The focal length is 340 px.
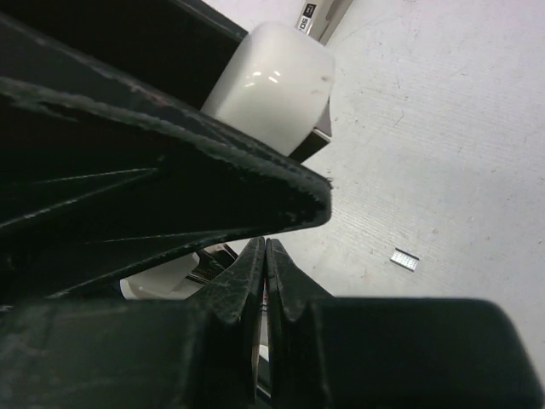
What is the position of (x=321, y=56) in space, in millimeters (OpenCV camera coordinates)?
(10, -30, 68)

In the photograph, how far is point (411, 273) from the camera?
0.312 metres

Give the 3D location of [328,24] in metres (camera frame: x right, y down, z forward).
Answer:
(0.071, -0.222, 0.413)

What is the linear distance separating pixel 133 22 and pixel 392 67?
360mm

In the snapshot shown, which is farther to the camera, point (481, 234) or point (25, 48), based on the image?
point (481, 234)

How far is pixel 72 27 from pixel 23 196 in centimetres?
4.3

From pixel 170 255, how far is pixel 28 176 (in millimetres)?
32

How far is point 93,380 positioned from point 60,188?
0.045 m

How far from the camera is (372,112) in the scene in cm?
37.0

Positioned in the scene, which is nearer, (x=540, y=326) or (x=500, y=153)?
(x=540, y=326)

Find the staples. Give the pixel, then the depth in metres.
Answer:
[404, 259], 0.316 metres

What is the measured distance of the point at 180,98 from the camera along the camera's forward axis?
0.092m

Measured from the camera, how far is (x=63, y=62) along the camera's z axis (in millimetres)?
50

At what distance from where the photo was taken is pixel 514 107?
1.036ft

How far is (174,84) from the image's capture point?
0.089 meters

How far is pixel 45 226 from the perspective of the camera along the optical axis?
0.073 m

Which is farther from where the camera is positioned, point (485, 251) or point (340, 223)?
point (340, 223)

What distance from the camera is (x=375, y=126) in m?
0.365

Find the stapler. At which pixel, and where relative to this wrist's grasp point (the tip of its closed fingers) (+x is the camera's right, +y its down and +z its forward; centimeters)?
[316, 17], offset (5.6, -23.6, 23.9)
